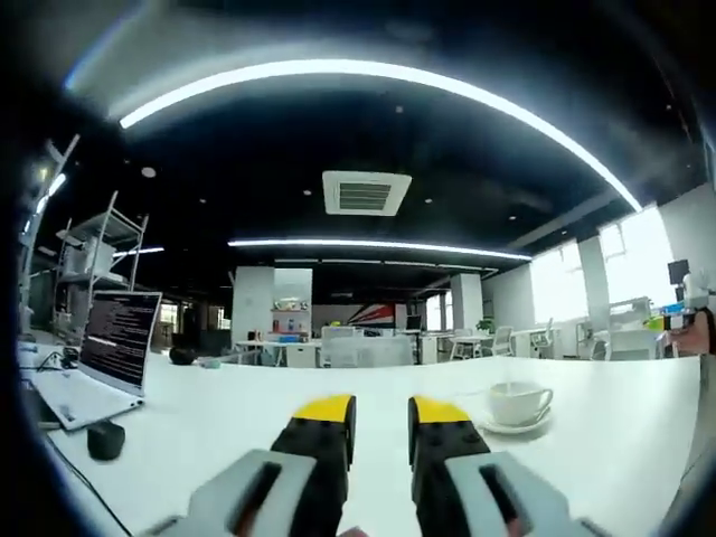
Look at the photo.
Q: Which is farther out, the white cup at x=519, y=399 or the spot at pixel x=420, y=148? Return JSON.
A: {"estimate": "spot at pixel x=420, y=148"}
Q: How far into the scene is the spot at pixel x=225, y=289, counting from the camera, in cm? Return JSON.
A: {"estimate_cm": 510.3}
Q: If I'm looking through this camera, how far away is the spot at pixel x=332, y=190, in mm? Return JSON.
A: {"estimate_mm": 2578}
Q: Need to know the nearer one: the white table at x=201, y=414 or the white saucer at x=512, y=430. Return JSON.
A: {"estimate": "white saucer"}
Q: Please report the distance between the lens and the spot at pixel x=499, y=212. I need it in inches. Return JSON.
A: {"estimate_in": 129.6}
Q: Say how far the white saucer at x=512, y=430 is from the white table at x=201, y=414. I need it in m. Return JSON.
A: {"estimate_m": 0.578}
